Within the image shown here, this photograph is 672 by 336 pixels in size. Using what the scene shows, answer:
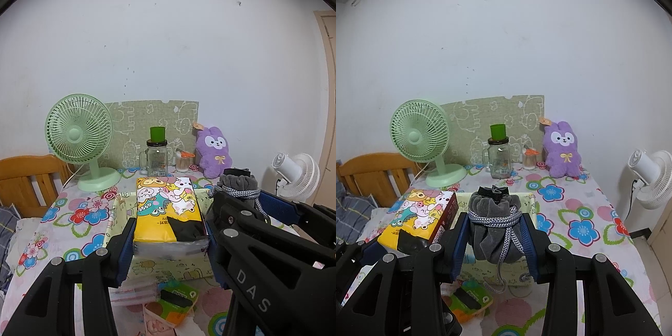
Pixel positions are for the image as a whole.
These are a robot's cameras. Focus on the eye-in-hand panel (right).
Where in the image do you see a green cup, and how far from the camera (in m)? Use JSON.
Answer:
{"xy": [498, 132], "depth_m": 0.513}

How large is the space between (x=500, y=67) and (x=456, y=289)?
0.679 m

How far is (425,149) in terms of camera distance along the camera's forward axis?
450mm

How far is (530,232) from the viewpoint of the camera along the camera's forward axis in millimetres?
92

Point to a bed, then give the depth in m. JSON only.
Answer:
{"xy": [366, 176], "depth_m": 0.740}

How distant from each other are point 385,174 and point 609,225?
3.417 ft

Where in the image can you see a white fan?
[655,176]

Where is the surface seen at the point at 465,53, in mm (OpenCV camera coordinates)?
(-145, -460, 504)

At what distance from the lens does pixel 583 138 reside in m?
0.632

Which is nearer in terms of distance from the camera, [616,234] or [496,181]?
[616,234]

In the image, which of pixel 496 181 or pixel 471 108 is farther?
pixel 471 108

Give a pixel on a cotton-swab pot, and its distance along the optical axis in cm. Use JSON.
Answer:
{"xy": [530, 158], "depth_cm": 59.5}

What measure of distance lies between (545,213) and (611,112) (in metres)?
0.558

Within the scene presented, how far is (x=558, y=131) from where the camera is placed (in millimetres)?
567

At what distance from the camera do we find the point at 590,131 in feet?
2.018

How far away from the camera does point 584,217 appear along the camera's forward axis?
35.8 centimetres

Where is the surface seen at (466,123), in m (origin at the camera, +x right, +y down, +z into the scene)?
(-0.152, -0.187, 0.635)

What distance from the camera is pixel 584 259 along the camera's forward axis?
71mm

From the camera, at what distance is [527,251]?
87mm

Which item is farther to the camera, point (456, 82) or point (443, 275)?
point (456, 82)

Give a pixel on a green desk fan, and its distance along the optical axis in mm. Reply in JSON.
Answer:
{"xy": [420, 142], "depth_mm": 432}

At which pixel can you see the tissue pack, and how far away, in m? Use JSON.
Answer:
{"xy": [418, 214], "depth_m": 0.114}

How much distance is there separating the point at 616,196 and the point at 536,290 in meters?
0.805
